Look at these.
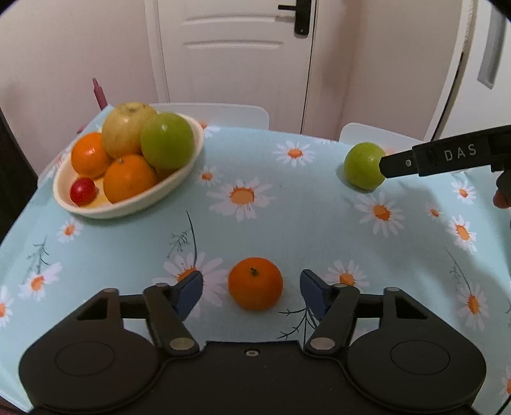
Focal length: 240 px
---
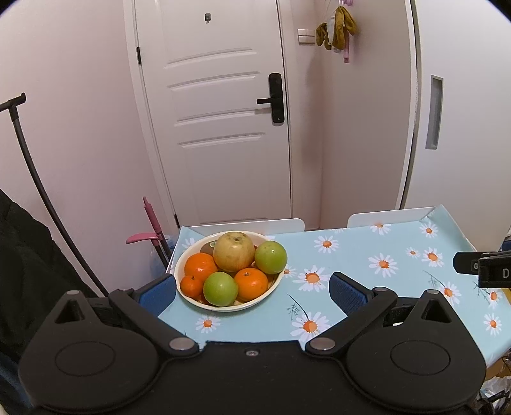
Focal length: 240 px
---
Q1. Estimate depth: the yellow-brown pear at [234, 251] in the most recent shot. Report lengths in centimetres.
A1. 38.3 cm.

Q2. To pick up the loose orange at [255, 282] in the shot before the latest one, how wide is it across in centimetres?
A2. 3.9 cm.

